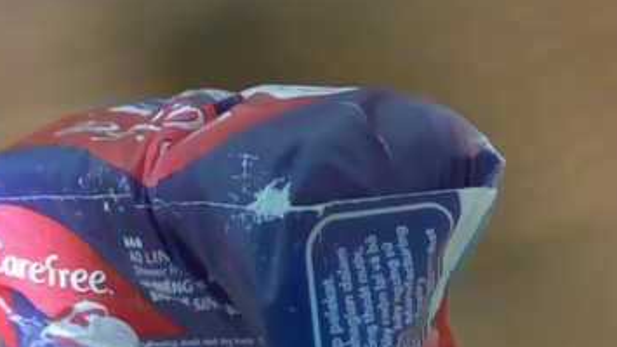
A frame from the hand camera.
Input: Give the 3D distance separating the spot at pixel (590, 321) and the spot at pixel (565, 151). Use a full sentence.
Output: Measured point to point, the spot at pixel (590, 321) and the spot at pixel (565, 151) are 10.3 cm apart.
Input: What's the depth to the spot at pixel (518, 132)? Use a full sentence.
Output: The estimated depth of the spot at pixel (518, 132) from the camera is 33.4 cm.
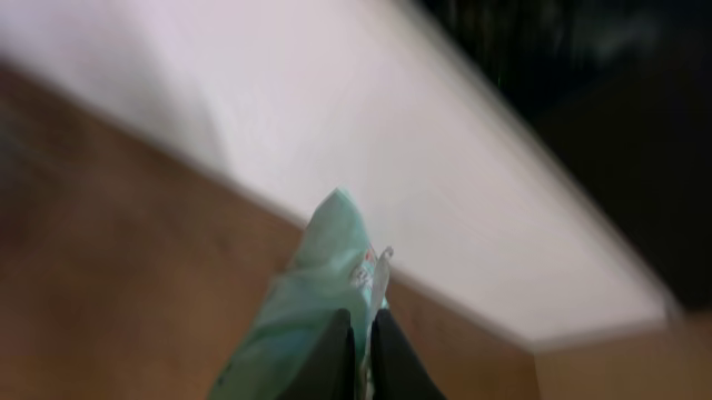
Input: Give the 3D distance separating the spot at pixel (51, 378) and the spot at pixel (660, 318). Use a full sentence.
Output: Measured point to point, the spot at pixel (51, 378) and the spot at pixel (660, 318) are 113.9 cm apart.
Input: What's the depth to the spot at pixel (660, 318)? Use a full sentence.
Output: The estimated depth of the spot at pixel (660, 318) from the camera is 84.9 cm.
